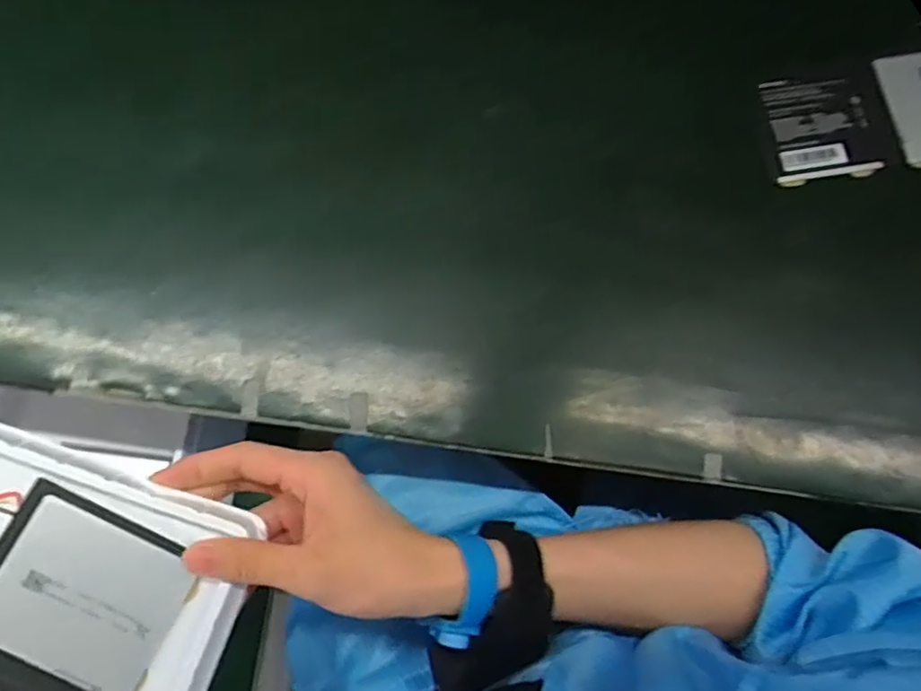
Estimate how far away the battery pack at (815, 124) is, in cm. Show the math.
Endpoints: (763, 132), (885, 114)
True span ≈ 8.1 cm
Span in the image = sqrt((885 - 763)^2 + (132 - 114)^2) = 123 px
Focal length ≈ 630 px
Depth = focal length * true span / span in the image = 630 * 8.1 / 123 = 41.5 cm
